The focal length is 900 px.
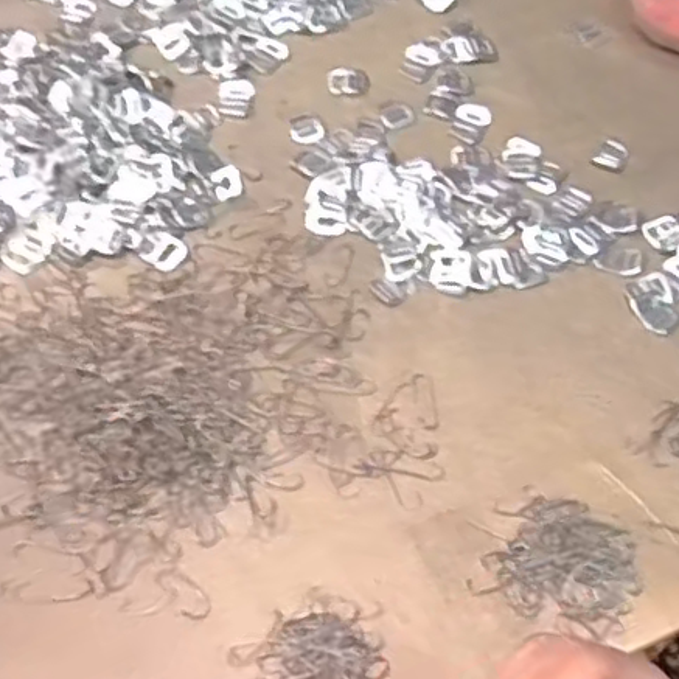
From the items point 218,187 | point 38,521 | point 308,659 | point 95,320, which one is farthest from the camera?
point 218,187

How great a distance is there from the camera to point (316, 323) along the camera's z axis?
62.9 cm

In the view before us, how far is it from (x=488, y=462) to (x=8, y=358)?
32.6 centimetres

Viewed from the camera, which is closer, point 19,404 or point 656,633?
point 656,633

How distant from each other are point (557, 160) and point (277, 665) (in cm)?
43.6

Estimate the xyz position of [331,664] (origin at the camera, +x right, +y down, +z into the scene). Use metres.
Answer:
(-0.004, 0.180, 0.489)

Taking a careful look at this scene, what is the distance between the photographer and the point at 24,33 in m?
0.799

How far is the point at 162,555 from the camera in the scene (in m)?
0.536

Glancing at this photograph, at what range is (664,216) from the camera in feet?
2.182

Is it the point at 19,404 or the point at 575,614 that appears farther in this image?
the point at 19,404

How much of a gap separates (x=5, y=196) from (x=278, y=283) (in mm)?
221

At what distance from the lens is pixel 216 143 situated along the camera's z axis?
725 millimetres

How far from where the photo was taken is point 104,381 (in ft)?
1.967

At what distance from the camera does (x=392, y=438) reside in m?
0.575

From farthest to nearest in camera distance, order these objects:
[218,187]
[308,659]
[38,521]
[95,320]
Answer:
1. [218,187]
2. [95,320]
3. [38,521]
4. [308,659]

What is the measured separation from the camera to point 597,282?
63.8 cm

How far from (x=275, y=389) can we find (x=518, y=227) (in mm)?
218

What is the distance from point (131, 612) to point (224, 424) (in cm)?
13.0

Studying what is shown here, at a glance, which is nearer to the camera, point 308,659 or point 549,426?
point 308,659

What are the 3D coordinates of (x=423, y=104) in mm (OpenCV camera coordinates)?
(69, -190, 748)

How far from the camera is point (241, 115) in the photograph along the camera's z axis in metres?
0.747

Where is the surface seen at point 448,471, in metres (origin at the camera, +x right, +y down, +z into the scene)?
(0.069, 0.084, 0.560)

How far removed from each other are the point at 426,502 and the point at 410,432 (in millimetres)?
50
